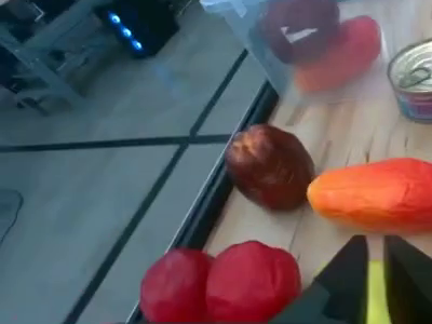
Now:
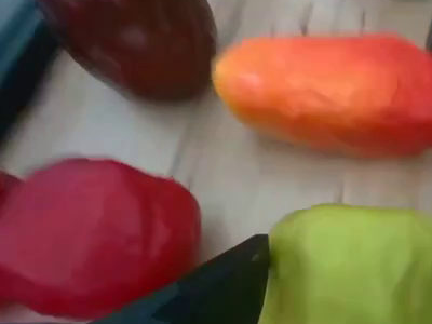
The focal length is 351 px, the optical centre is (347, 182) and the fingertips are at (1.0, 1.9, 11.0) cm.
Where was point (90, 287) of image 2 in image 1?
[251, 304]
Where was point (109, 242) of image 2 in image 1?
[256, 281]
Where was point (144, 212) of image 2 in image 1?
[270, 267]
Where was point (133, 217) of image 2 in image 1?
[265, 270]
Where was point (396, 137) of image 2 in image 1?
[416, 218]
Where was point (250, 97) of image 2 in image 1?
[327, 204]
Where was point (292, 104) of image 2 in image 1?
[350, 205]
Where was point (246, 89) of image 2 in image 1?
[325, 199]
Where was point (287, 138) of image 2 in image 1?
[352, 224]
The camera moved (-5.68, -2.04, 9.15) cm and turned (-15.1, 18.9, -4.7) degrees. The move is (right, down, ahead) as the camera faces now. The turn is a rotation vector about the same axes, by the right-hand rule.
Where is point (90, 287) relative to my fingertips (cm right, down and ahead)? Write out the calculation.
Match in image 1: (251, 304)
Lens distortion: small
With the camera's turn undone = (251, 304) rotated by (15.1, -18.9, 4.7) degrees = (111, 204)
Disparity in y = 204 - 287 = -83 px
Pixels from centre = 204 - 182 = 22 px
Depth = (focal length * move down - pixels from centre * move ahead) / disparity = (351 * (-2.04) - 22 * 9.15) / (-83) = (-716.04 - 201.3) / (-83) = -917.34 / (-83) = 11.1 cm
Right of the camera: about -8.3 cm
Down from the camera: about 3.4 cm
From the fingertips = (right, down, depth) - fingertips = (-8.3, 3.4, 11.1) - (1.0, 1.9, 11.0) = (-9.3, 1.5, 0.1) cm
If I closed now, would that point be between the fingertips? no
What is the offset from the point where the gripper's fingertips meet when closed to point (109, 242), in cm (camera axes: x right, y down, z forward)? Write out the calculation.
Match in image 1: (256, 281)
Lens distortion: small
With the camera's turn undone = (256, 281) rotated by (15.1, -18.9, 4.7) degrees = (116, 179)
Disparity in y = 179 - 242 = -63 px
Pixels from centre = 179 - 182 = -3 px
Depth = (focal length * move down - pixels from centre * move ahead) / disparity = (351 * (-2.04) - (-3) * 9.15) / (-63) = (-716.04 - (-27.45)) / (-63) = -688.59 / (-63) = 10.9 cm
Right of the camera = (x - centre x) * depth / focal length = (109 - 347) * 10.9 / 351 = -7.4 cm
Down from the camera = (y - centre y) * depth / focal length = (242 - 182) * 10.9 / 351 = 1.9 cm
From the fingertips = (right, down, depth) - fingertips = (-7.4, 1.9, 10.9) - (1.0, 1.9, 11.0) = (-8.4, 0.0, -0.1) cm
If I closed now, would that point be between the fingertips? no
